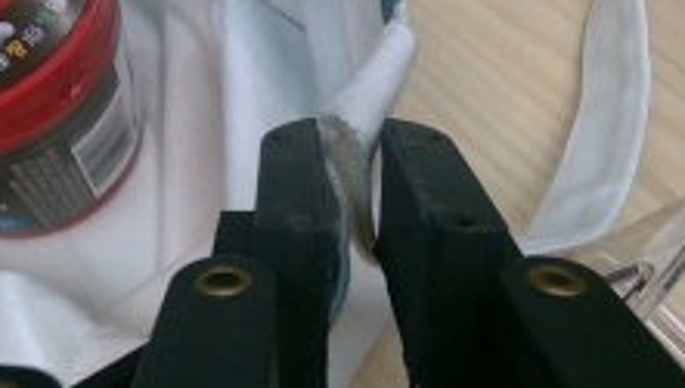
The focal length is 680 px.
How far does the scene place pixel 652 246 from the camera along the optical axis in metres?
0.209

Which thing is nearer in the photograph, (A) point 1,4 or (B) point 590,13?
(A) point 1,4

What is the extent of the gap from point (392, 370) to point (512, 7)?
0.129 metres

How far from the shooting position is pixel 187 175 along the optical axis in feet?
0.603

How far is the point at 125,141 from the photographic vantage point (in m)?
0.168

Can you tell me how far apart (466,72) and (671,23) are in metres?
0.081

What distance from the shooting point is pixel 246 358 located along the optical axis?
0.060 meters

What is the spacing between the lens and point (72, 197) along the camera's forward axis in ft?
0.524

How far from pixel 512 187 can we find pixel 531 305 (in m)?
0.146

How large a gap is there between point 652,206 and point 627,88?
0.037m

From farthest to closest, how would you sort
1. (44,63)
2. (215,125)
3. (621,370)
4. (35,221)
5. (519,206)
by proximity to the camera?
1. (519,206)
2. (215,125)
3. (35,221)
4. (44,63)
5. (621,370)

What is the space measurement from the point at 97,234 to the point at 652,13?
0.657 feet

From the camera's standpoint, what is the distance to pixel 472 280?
0.076 metres

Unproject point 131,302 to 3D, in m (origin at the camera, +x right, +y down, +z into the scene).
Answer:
(-0.052, 0.027, 0.167)

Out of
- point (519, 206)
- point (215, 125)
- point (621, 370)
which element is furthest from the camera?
point (519, 206)

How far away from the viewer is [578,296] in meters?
0.070

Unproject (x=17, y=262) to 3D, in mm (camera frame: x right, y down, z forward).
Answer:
(-86, 18, 174)

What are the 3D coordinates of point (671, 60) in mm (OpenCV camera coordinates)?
(112, -46, 235)

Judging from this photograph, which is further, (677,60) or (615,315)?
(677,60)

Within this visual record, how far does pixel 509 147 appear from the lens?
213mm

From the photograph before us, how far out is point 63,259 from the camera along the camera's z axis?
176 mm

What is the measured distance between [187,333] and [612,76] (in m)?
0.195

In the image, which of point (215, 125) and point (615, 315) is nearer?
point (615, 315)
